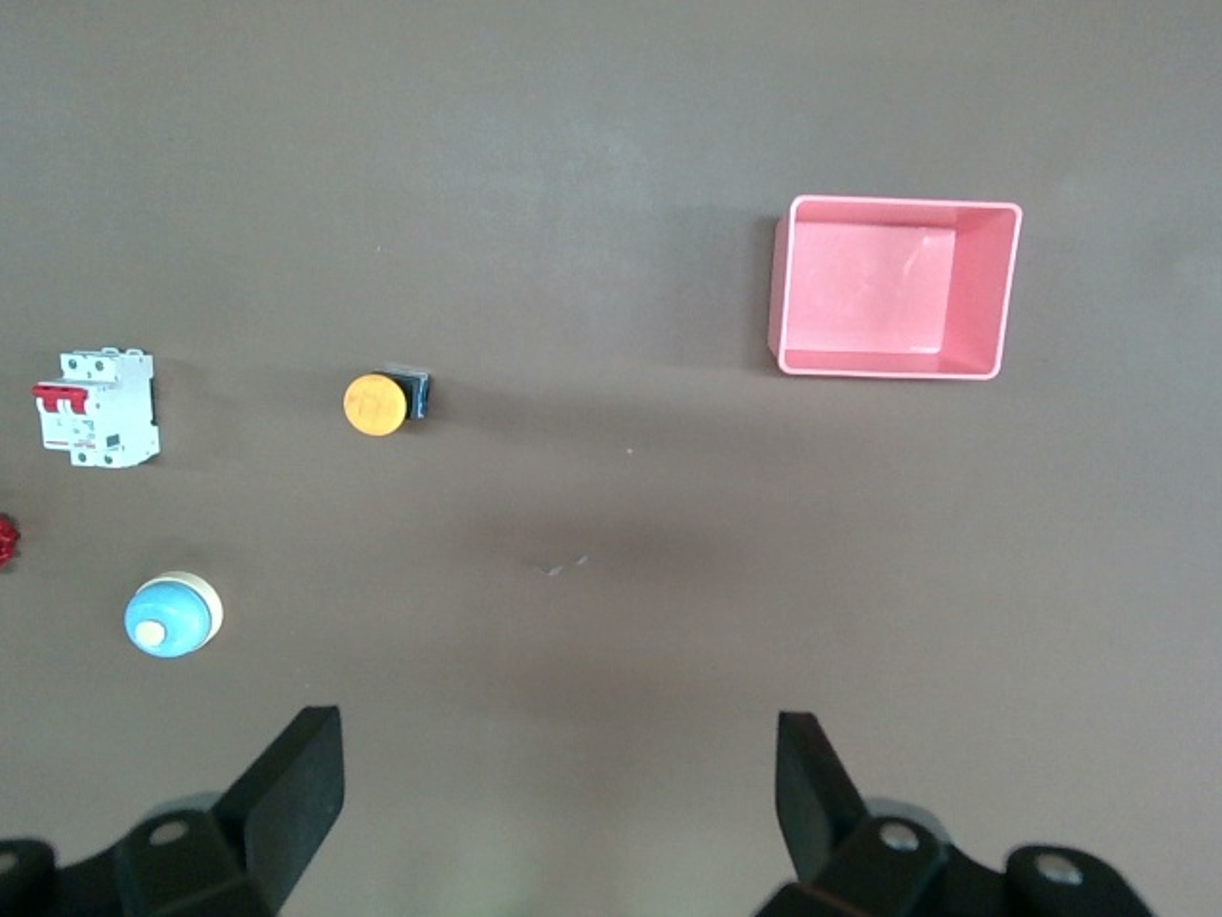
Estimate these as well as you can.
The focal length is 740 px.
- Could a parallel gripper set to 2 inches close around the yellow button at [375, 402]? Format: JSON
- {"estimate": true}
